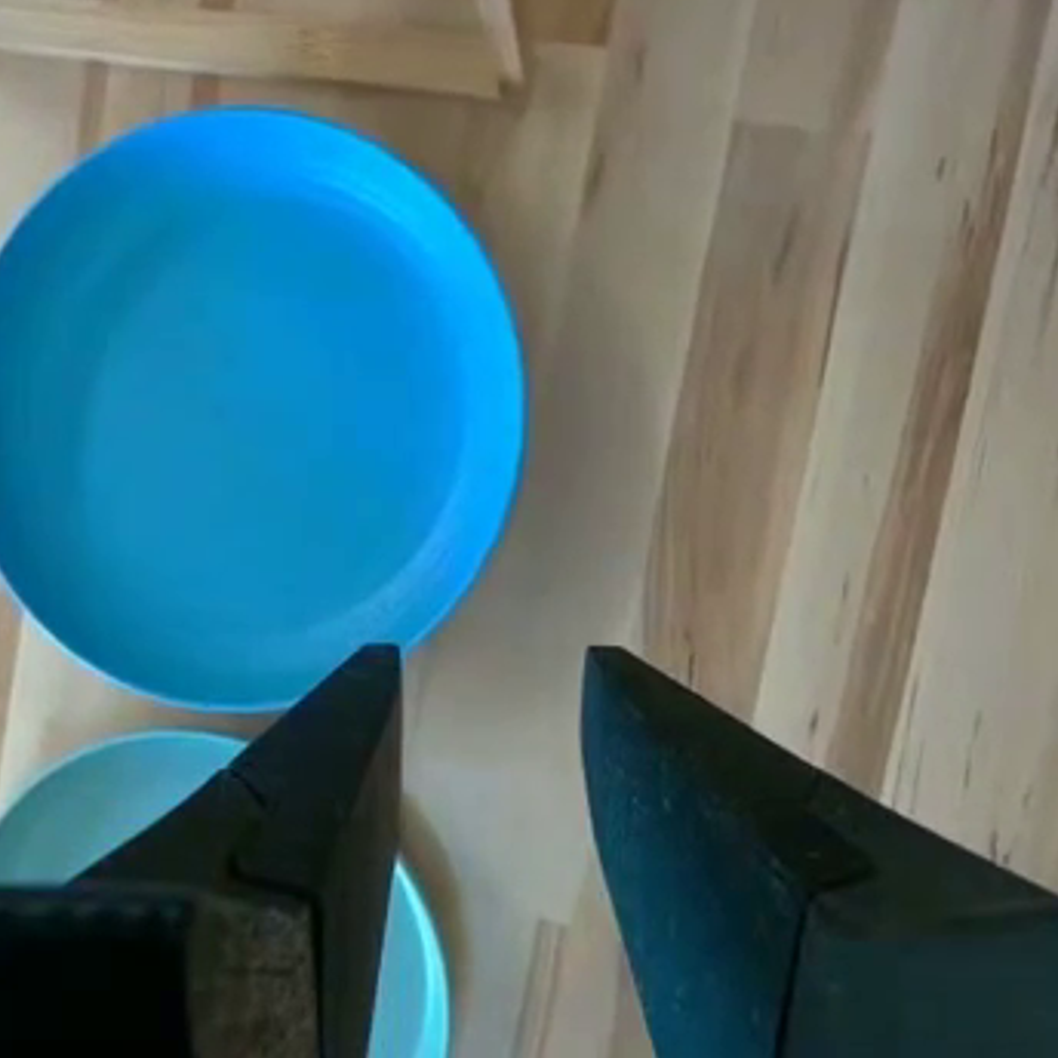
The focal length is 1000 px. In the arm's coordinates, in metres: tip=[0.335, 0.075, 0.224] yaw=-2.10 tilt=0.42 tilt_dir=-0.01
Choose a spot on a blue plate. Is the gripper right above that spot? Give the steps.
Blue plate: pixel (238, 398)
Spot straight below the gripper: (595, 581)
Gap right in the picture ≈ -0.125 m
Gap up in the picture ≈ 0.065 m
Picture right, in the arm's axes = (cos(yaw), sin(yaw)) = (cos(-2.10), sin(-2.10)) = (-0.505, -0.863)
Picture up, in the arm's axes = (-sin(yaw), cos(yaw)) = (0.863, -0.505)
Move = gap right × picture right + gap up × picture up = -0.125 × (-0.505, -0.863) + 0.065 × (0.863, -0.505) = (0.119, 0.075) m
Target = tip + move = (0.335, 0.075) + (0.119, 0.075) = (0.454, 0.150) m
Length of the move = √(0.119² + 0.075²) = 0.141 m
Lined up (within 0.02 m)? 0.141 ≥ 0.02, so no
